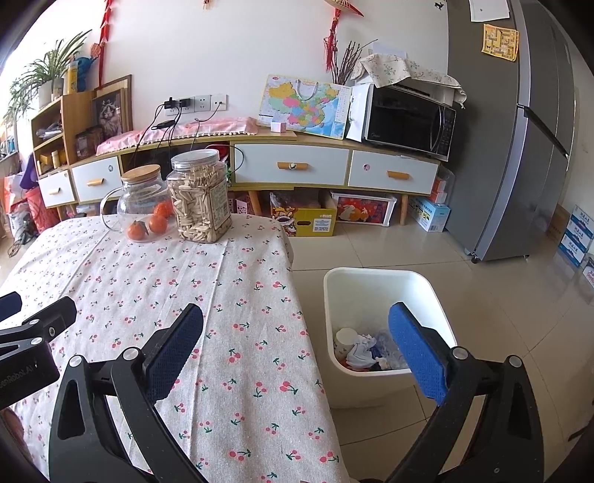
more distant: the point at x=214, y=388 or the point at x=216, y=198: point at x=216, y=198
true distance the point at x=291, y=230 to the point at x=216, y=198 (cm): 63.0
estimated depth of the point at x=204, y=408 (cm): 16.6
the point at x=352, y=285 depth (cm): 45.2
the point at x=248, y=154 depth value (cm): 85.9
the point at x=291, y=230 vs the point at x=402, y=294 farther: point at x=291, y=230
